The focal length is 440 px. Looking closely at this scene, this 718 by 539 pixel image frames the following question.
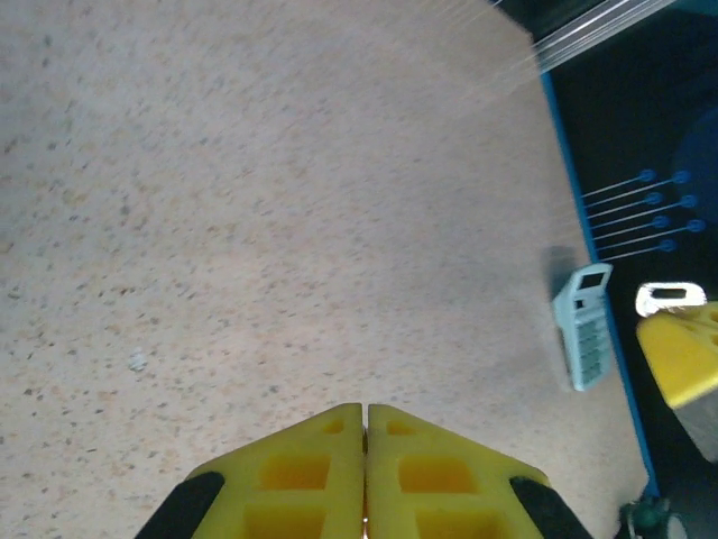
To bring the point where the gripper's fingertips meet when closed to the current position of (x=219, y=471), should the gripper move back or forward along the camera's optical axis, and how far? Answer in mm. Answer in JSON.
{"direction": "back", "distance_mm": 28}

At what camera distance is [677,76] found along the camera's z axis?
626 mm

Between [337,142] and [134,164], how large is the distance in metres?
0.150

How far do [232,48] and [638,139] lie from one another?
2.105 feet

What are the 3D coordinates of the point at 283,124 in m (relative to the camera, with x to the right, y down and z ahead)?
(-0.050, -0.096, 0.289)

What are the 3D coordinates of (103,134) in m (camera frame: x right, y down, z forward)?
(-0.122, -0.064, 0.207)

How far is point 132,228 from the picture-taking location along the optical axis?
0.678ft

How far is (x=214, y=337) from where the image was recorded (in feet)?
0.728

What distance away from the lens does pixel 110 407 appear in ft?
0.600

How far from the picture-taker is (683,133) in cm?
62.2

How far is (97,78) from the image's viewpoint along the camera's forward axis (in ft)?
0.692

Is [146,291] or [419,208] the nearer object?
[146,291]

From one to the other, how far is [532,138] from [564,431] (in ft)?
1.251

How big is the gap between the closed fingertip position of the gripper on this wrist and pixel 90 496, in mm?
144

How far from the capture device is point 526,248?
50.4 cm

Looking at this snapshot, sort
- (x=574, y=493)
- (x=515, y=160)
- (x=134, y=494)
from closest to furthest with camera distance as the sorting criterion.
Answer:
(x=134, y=494), (x=574, y=493), (x=515, y=160)

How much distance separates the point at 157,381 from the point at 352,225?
0.166m

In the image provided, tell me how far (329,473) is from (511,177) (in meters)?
0.512

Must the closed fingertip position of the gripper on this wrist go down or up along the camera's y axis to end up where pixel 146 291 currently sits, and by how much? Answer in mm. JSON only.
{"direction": "up", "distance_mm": 24}

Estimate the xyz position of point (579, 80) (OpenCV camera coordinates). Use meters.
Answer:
(0.367, -0.314, 0.721)

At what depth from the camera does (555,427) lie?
1.483ft

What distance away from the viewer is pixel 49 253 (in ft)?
0.593

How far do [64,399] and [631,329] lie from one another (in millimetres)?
736

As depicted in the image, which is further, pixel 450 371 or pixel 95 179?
pixel 450 371

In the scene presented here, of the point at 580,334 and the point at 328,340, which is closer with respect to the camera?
the point at 328,340

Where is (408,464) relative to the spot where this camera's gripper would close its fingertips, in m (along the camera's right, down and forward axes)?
(0.007, -0.003, -0.023)

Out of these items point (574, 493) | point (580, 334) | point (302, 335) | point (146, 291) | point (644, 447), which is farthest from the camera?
point (644, 447)
